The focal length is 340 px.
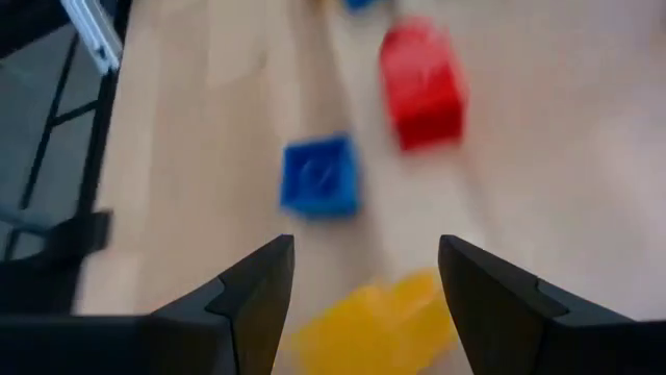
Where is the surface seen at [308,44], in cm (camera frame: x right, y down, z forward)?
(-1.7, -9.3, 21.8)

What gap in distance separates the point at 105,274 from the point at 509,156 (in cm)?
22.8

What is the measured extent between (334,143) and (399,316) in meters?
0.079

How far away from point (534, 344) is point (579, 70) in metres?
0.142

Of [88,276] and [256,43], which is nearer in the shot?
[88,276]

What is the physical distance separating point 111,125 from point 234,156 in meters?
0.128

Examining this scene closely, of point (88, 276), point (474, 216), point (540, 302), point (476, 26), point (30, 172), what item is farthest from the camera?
point (30, 172)

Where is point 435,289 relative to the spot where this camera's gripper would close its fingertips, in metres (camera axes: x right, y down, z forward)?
(0.025, 0.017, 0.010)

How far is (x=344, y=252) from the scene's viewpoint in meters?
0.154

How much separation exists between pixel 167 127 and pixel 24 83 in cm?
23.0

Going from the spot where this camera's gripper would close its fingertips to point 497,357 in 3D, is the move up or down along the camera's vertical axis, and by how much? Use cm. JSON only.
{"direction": "down", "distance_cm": 1.9}

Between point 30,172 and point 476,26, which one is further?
point 30,172

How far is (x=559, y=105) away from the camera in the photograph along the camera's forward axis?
148 millimetres

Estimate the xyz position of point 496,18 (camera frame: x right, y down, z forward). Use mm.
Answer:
(86, -90, 177)

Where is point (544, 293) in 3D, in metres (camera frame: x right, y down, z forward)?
(0.042, 0.021, 0.067)

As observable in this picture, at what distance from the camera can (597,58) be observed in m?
0.150

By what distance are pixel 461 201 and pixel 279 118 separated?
0.373 ft

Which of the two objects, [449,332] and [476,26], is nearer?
[449,332]

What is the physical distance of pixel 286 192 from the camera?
0.151 metres

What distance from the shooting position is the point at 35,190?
10.00 inches

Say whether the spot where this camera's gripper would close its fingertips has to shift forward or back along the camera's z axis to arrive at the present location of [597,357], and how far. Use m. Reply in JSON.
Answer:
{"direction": "back", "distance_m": 0.060}

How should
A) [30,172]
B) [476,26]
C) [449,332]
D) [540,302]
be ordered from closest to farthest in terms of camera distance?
[540,302]
[449,332]
[476,26]
[30,172]

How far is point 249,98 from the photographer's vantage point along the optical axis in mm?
217

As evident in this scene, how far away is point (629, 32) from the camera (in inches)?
5.91

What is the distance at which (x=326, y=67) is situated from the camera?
0.672ft

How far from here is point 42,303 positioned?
20.2 cm

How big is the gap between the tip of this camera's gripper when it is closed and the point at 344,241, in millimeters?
48
